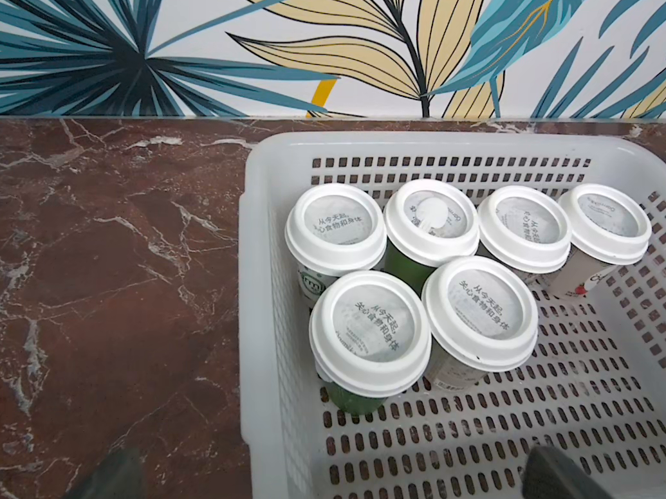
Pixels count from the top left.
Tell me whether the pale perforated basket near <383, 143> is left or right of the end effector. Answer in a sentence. In the photo, the pale perforated basket near <383, 143> is found to the right of the gripper.
